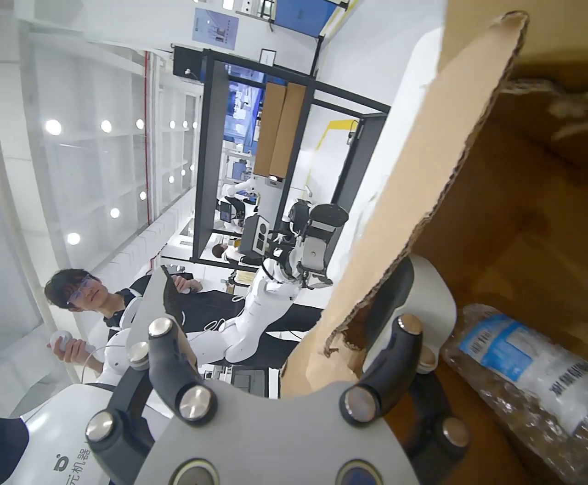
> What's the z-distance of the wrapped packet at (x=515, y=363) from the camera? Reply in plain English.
The range from the camera to the wrapped packet at (x=515, y=363) is 0.15 metres.
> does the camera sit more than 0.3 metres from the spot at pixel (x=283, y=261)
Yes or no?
Yes.
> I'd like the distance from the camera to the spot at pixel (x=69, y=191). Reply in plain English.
The camera's distance to the spot at pixel (x=69, y=191) comes out to 3.46 metres.
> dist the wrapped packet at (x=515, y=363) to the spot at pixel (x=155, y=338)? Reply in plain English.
The 3D distance between the wrapped packet at (x=515, y=363) and the spot at pixel (x=155, y=338) comes to 0.23 metres.
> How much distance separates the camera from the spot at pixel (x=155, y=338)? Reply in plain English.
The camera's distance to the spot at pixel (x=155, y=338) comes out to 0.08 metres.
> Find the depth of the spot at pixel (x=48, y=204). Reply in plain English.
The depth at the spot at pixel (x=48, y=204) is 3.15 metres.
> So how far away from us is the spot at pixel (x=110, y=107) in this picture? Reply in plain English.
The depth at the spot at pixel (x=110, y=107) is 3.92 metres.
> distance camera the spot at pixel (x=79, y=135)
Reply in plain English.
Looking through the camera, the spot at pixel (x=79, y=135) is about 3.47 metres away.
